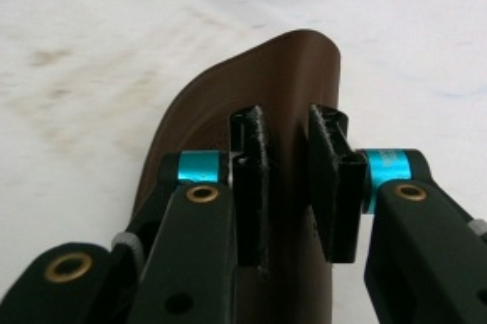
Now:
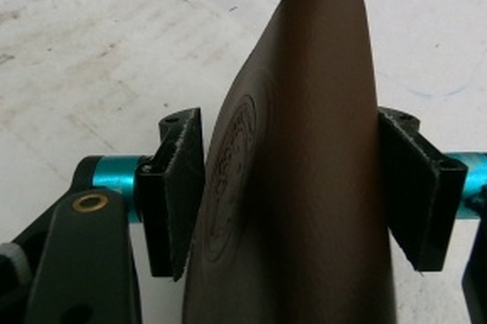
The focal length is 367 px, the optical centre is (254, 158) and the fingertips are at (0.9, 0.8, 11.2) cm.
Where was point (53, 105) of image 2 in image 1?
[103, 132]
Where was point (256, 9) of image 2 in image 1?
[281, 24]
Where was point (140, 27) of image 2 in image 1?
[174, 53]
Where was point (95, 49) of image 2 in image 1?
[136, 78]
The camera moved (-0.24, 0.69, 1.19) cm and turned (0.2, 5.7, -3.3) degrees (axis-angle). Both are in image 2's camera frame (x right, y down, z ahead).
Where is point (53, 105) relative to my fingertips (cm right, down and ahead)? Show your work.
Same point in image 1: (103, 132)
Lens distortion: small
Corrected for the turn = (103, 132) rotated by (-0.2, -5.7, 3.3) degrees = (60, 122)
Shift in y = 122 − 105 = 17 px
Pixels from centre = 122 − 158 = -36 px
Depth = (focal length × move down − pixels from centre × move ahead) ÷ shift = (367 × 0.69 − (-36) × 1.19) ÷ 17 = (253.23 − (-42.84)) ÷ 17 = 296.07 ÷ 17 = 17.4 cm
Right of the camera = (x − centre x) × depth ÷ focal length = (53 − 254) × 17.4 ÷ 367 = -9.5 cm
Down from the camera = (y − centre y) × depth ÷ focal length = (105 − 158) × 17.4 ÷ 367 = -2.5 cm
From the fingertips = (right, down, depth) − fingertips = (-9.5, -2.5, 17.4) − (0.9, 0.8, 11.2) = (-10.4, -3.3, 6.2) cm
Between the fingers? no
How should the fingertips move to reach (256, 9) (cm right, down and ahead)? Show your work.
Same point in image 1: (281, 24)
Lens distortion: small
Corrected for the turn = (281, 24) rotated by (-0.2, -5.7, 3.3) degrees = (252, 27)
Shift in y = 27 − 9 = 18 px
Pixels from centre = 27 − 158 = -131 px
Depth = (focal length × move down − pixels from centre × move ahead) ÷ shift = (367 × 0.69 − (-131) × 1.19) ÷ 18 = (253.23 − (-155.89)) ÷ 18 = 409.12 ÷ 18 = 22.7 cm
Right of the camera = (x − centre x) × depth ÷ focal length = (256 − 254) × 22.7 ÷ 367 = 0.1 cm
Down from the camera = (y − centre y) × depth ÷ focal length = (9 − 158) × 22.7 ÷ 367 = -9.2 cm
From the fingertips = (right, down, depth) − fingertips = (0.1, -9.2, 22.7) − (0.9, 0.8, 11.2) = (-0.8, -10.0, 11.5) cm
Between the fingers? no
